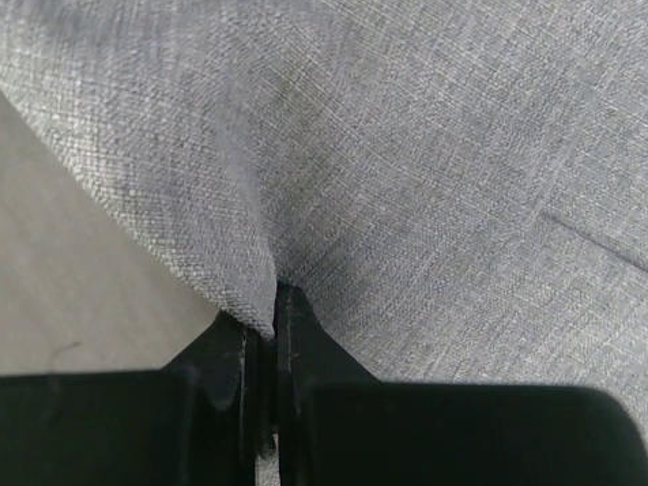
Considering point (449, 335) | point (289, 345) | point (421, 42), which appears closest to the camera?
point (289, 345)

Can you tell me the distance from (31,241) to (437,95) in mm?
114

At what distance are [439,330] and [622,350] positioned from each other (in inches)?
2.23

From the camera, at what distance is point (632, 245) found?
159mm

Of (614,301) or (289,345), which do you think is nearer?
(289,345)

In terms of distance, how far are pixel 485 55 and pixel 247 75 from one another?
6.0 cm

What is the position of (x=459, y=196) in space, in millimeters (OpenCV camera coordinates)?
(35, -12, 144)

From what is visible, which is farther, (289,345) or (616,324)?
(616,324)

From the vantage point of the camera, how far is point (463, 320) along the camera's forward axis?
0.15 metres

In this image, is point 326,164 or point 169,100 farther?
point 326,164

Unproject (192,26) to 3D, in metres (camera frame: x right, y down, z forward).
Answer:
(-0.029, -0.047, 0.113)

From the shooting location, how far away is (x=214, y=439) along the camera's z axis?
1.89 inches

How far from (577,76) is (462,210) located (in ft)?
0.14

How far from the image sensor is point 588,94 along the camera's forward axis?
14.2 centimetres

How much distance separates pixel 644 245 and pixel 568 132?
0.140ft

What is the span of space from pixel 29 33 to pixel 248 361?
7.8 centimetres

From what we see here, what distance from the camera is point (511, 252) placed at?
15.2 cm

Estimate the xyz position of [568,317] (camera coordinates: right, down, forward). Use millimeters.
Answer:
(70, 22, 160)

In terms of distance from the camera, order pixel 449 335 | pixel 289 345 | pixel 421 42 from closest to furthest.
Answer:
pixel 289 345 < pixel 421 42 < pixel 449 335

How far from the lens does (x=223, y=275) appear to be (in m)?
0.11

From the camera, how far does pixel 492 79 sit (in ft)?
0.44

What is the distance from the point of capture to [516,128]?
14.1 centimetres

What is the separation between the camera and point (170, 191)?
4.20 inches
